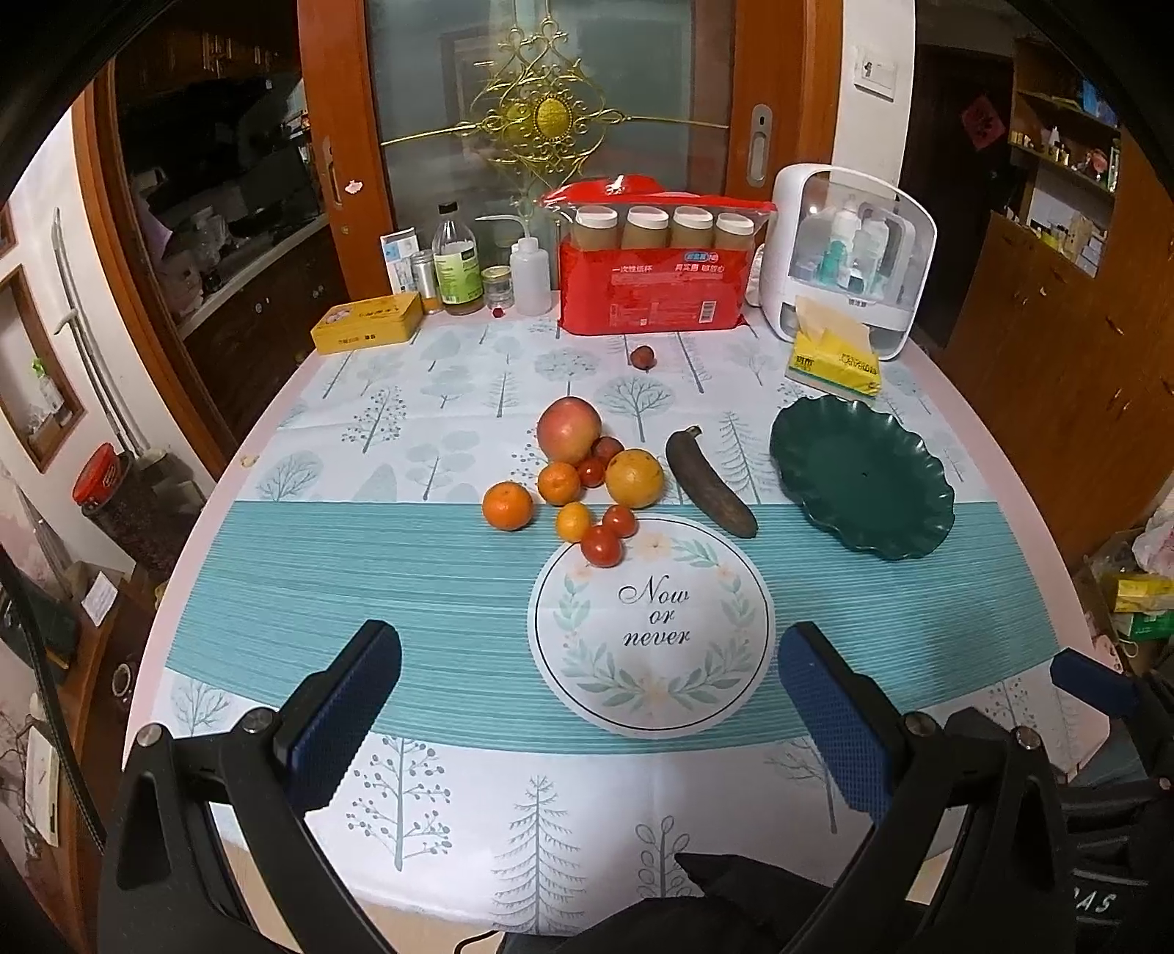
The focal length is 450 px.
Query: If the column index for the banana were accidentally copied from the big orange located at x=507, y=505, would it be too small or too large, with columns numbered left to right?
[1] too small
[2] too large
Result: [1]
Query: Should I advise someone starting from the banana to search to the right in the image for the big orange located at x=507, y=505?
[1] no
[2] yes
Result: [1]
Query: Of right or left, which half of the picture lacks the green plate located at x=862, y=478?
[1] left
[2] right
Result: [1]
